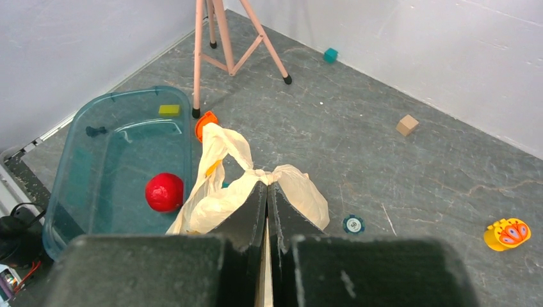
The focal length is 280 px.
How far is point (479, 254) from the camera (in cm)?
48.5
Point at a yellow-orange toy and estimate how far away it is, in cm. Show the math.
Position in the image: (508, 233)
Edges: (487, 243), (525, 224)
Size in the image = sqrt((525 - 487)^2 + (243 - 224)^2) = 42 px
Actual size: about 7.0 cm
Depth = focal length * actual size / size in the image = 280 * 7.0 / 42 = 46.7 cm
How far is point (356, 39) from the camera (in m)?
0.665
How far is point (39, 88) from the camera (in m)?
0.665
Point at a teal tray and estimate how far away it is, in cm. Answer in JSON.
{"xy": [127, 145], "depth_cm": 63.8}
